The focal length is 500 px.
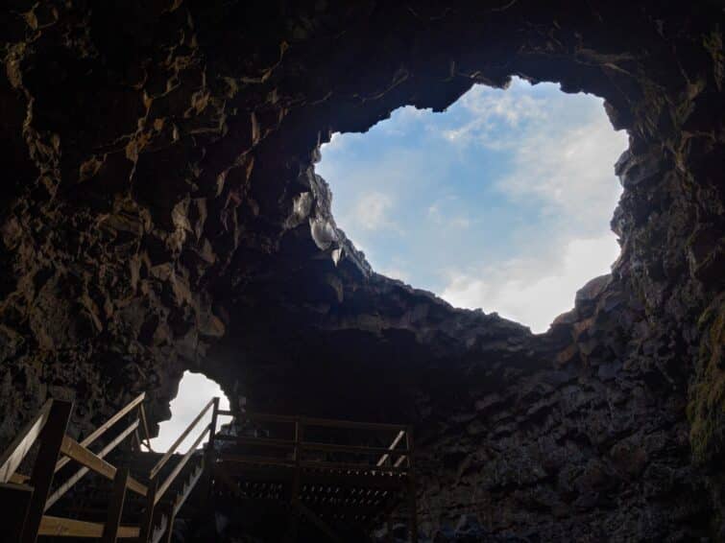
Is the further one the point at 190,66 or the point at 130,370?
the point at 130,370

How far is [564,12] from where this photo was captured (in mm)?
12852

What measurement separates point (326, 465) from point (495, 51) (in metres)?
11.8

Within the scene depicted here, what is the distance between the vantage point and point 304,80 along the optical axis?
1210 centimetres

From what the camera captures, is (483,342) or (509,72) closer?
(509,72)

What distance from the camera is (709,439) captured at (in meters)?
11.9

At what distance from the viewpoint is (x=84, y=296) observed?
405 inches

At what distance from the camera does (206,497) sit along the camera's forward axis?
31.3 ft

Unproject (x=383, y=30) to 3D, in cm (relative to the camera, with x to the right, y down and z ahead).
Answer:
(54, -618, 1276)

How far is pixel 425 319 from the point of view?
19281mm

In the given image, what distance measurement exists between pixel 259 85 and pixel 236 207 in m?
4.14

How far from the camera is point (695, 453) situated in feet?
41.3

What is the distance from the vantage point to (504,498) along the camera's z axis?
53.2 feet

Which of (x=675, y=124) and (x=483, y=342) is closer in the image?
(x=675, y=124)

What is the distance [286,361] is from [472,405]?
288 inches

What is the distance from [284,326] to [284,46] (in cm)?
1046

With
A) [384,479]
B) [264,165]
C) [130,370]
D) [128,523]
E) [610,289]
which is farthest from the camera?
[610,289]

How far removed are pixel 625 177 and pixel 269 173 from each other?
36.5ft

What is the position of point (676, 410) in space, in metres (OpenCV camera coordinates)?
(8.88, 3.92, 14.09)

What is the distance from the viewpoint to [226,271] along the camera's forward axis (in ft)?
52.3

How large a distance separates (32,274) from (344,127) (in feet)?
32.1

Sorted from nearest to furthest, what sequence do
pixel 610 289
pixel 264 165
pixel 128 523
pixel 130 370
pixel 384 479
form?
pixel 128 523
pixel 384 479
pixel 130 370
pixel 264 165
pixel 610 289

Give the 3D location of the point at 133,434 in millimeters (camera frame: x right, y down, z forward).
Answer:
(-4172, 2971, 9102)
